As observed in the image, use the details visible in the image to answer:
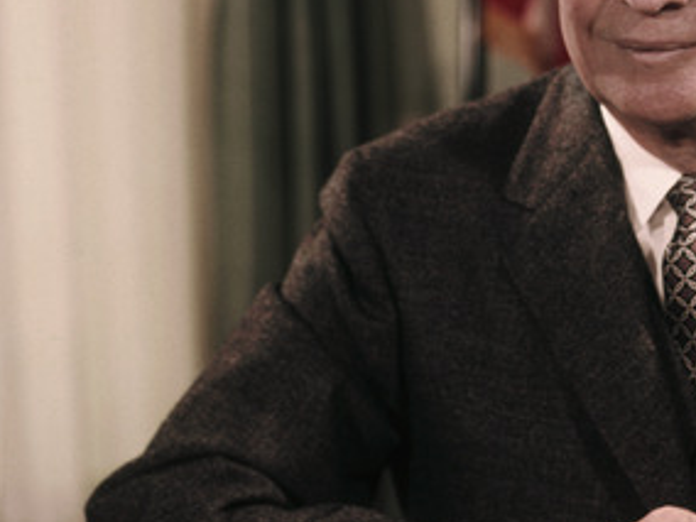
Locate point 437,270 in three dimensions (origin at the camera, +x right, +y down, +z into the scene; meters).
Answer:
(0.09, 0.01, 1.60)

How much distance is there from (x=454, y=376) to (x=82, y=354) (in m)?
3.21

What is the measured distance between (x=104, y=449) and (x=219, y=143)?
0.95 m

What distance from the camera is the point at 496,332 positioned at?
1569 mm

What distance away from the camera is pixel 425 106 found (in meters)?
4.71

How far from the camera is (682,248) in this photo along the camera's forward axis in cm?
152

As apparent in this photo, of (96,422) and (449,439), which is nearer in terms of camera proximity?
(449,439)

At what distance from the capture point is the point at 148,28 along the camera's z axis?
466 cm

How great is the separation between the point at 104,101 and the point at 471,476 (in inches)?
127

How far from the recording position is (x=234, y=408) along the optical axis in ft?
4.94

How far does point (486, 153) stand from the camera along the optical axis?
1661mm

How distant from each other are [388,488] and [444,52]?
4.22ft

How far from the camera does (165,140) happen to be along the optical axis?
4702mm

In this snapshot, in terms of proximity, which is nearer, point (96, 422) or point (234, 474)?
point (234, 474)

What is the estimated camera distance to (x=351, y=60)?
452cm

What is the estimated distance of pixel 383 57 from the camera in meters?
4.63

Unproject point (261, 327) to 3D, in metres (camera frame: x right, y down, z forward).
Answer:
(-0.08, 0.06, 1.59)

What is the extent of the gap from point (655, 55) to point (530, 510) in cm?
46

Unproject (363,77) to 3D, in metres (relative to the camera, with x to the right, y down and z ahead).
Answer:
(0.05, -0.53, 4.62)

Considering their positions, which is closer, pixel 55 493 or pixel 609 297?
pixel 609 297

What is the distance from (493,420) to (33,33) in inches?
129
